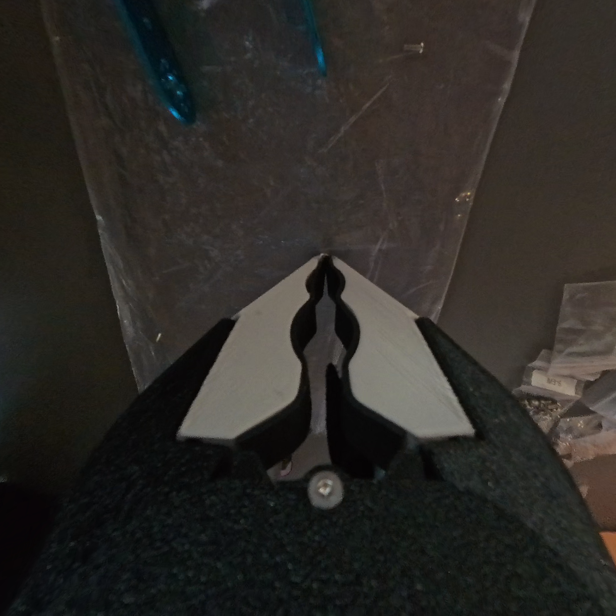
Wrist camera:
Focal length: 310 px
- range the plastic bag seen at column 259, row 180 to the surface at column 430, row 568: 0.140 m
- measured depth of the plastic bag seen at column 259, row 180: 0.140 m
- distant one of the surface at column 145, row 448, the surface at column 386, row 237: the surface at column 386, row 237
- measured distance the surface at column 514, row 44 to the surface at column 145, row 448: 0.172 m
- closer to viewer the surface at column 304, row 39 vs the surface at column 340, row 250: the surface at column 304, row 39
- the surface at column 430, row 568 or the surface at column 249, row 39 in front: the surface at column 430, row 568
- the surface at column 514, row 44 depth estimate: 0.106 m
